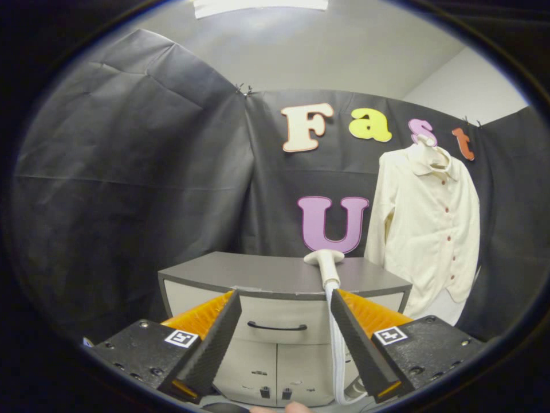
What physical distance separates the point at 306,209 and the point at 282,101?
27.42 inches

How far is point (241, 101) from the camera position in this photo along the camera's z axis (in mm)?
868

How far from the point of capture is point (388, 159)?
0.473 meters

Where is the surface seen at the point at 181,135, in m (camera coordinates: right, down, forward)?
(-0.327, -0.284, 0.552)

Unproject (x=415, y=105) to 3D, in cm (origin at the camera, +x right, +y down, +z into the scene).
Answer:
(88.8, -78.2, 78.2)

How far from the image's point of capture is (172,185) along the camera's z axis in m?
0.540

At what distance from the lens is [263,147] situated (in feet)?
2.870

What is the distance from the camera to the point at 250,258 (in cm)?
53.4

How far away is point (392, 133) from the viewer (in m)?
0.785

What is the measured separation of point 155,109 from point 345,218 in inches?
34.93

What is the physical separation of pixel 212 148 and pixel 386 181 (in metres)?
0.631

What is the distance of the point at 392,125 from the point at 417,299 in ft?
3.133

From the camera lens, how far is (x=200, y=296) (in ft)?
0.993

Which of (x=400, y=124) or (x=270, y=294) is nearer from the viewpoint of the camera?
(x=270, y=294)

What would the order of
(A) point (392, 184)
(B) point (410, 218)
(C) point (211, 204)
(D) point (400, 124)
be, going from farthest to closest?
(D) point (400, 124) → (C) point (211, 204) → (A) point (392, 184) → (B) point (410, 218)

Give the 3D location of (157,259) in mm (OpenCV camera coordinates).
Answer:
(-366, 180, 477)

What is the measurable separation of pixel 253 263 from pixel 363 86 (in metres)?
2.565

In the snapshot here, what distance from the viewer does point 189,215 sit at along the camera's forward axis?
587 mm

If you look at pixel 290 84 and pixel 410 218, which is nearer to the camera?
pixel 410 218

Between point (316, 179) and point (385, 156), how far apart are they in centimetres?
37.2

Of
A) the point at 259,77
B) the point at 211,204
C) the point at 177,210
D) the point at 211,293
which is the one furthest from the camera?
the point at 259,77

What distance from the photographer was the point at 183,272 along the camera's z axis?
13.64 inches

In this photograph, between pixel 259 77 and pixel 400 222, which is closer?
pixel 400 222
